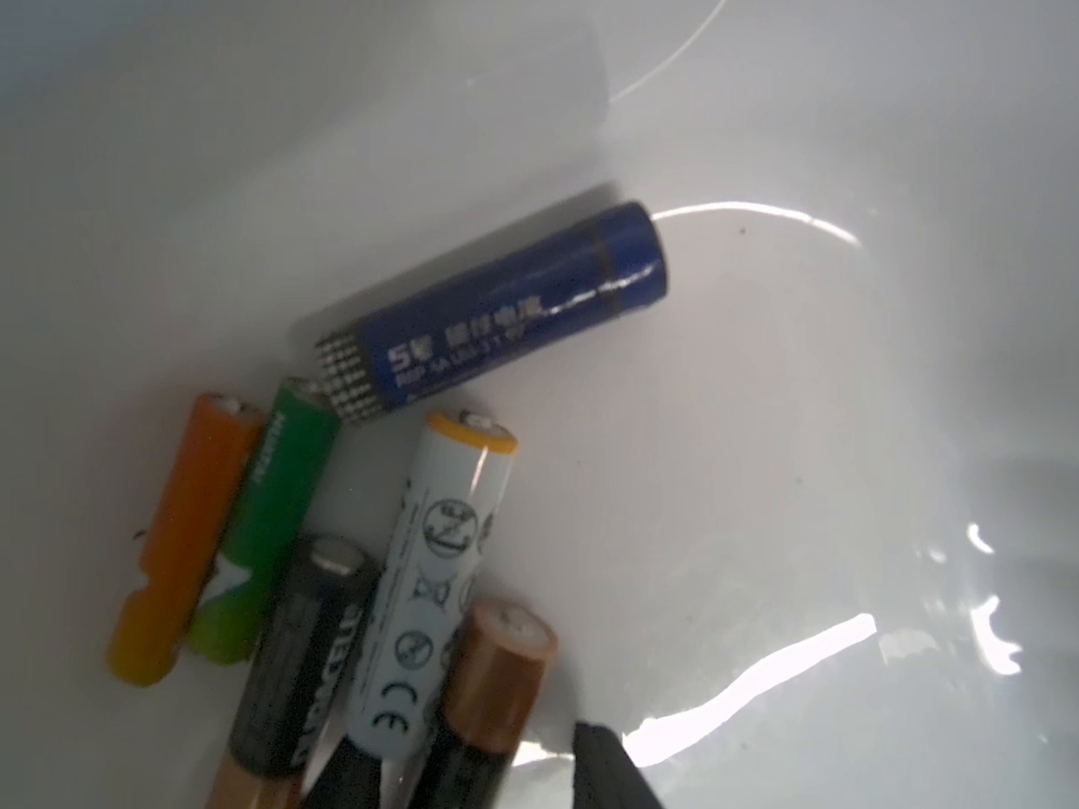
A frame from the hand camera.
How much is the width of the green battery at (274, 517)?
10 millimeters

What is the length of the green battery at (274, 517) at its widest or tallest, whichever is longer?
43 millimeters

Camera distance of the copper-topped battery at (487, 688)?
84 millimeters

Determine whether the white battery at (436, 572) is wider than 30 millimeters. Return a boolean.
false

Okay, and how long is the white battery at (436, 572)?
49 millimeters

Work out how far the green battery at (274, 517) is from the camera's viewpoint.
86 millimeters

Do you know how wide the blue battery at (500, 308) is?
13 millimeters

